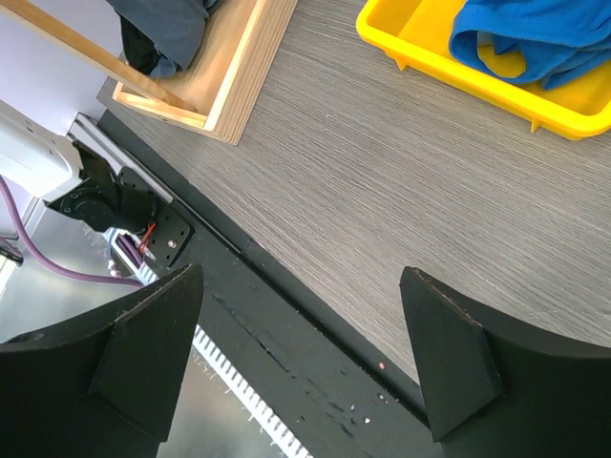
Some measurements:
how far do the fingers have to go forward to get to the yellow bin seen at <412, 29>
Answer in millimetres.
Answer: The yellow bin seen at <412, 29> is 353 millimetres ahead.
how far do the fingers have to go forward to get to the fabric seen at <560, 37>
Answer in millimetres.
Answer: The fabric seen at <560, 37> is 208 millimetres ahead.
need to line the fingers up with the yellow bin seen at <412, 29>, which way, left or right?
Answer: The answer is right.
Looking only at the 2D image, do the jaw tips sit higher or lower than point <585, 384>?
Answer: In the 2D image, the jaw tips appear higher than point <585, 384>.
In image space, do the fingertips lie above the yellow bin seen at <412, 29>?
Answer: No.
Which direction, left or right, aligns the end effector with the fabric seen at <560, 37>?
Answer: I'm going with right.
